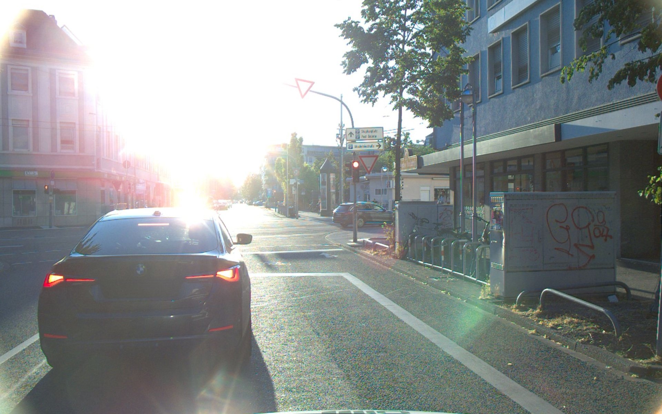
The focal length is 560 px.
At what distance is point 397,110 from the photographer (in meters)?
15.9

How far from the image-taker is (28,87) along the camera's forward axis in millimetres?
38328

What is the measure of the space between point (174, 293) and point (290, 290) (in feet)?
17.8

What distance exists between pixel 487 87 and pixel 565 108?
17.5ft

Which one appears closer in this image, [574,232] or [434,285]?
[574,232]

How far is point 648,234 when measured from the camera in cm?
1357

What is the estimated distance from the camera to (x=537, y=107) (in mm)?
17210

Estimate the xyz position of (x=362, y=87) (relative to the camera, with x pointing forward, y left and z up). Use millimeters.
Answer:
(16878, -805, 3362)

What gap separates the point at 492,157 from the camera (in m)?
18.6

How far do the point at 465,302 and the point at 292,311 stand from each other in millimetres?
2896

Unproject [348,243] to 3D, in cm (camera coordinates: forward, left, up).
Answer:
(2094, -44, -142)

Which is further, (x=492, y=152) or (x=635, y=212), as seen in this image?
(x=492, y=152)

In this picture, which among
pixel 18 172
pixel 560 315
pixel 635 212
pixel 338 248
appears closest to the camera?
pixel 560 315

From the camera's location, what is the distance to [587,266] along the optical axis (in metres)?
9.08

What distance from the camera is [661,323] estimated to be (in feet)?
21.0

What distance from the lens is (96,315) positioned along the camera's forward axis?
440cm

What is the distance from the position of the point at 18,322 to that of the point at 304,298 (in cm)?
408

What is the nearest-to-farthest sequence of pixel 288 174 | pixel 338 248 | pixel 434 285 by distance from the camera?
pixel 434 285 → pixel 338 248 → pixel 288 174

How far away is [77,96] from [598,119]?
3753cm

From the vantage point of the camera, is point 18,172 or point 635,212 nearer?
point 635,212

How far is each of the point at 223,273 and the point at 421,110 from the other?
1226cm

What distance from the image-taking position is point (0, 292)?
10352mm

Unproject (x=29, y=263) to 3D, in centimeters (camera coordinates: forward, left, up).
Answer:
(1593, 878, -162)
